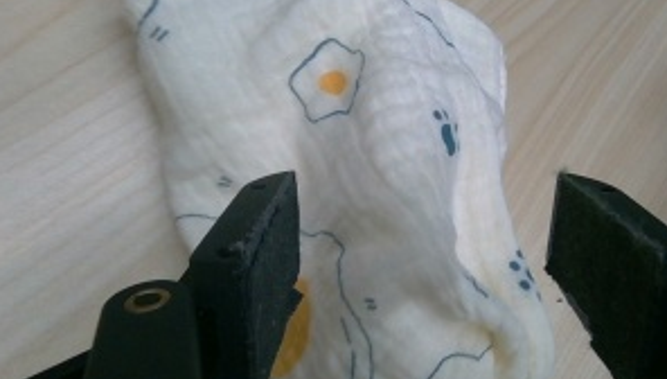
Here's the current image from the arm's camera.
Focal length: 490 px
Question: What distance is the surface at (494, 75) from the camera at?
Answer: The surface at (494, 75) sits 21 centimeters from the camera.

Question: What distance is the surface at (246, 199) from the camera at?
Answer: The surface at (246, 199) sits 9 centimeters from the camera.

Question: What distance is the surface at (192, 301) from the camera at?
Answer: The surface at (192, 301) sits 7 centimeters from the camera.

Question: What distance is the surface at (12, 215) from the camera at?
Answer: The surface at (12, 215) sits 15 centimeters from the camera.

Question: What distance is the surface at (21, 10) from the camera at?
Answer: The surface at (21, 10) sits 17 centimeters from the camera.

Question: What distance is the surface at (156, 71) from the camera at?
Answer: The surface at (156, 71) sits 15 centimeters from the camera.

